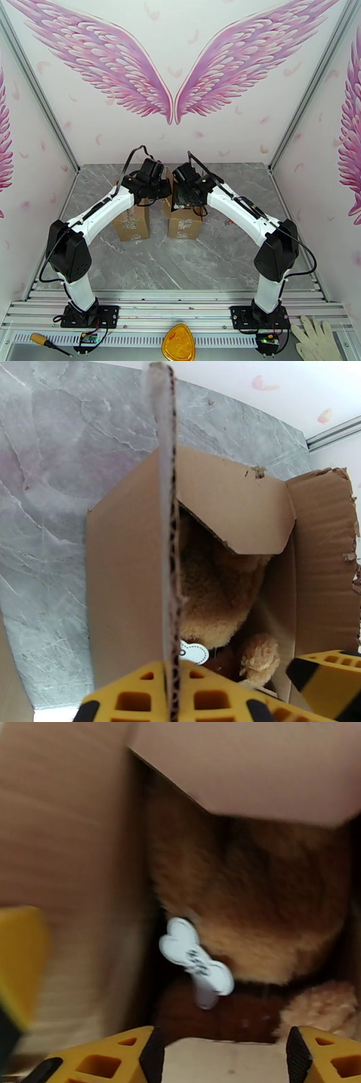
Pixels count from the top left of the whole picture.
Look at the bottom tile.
Prompt: How far do I need to slide sideways to line up with the brown plush toy @ (264, 900)? Measure in cm.
Response: Best guess: 1.9 centimeters right.

Prompt: Along the direction of approach, how far does the brown plush toy @ (264, 900) lie ahead of the tips? Measure in cm.
Response: 7.7 centimeters ahead.

Prompt: I need the distance from the fingertips to the white bone-shaped tag @ (197, 960). Measure in cm.
Response: 8.2 centimeters.

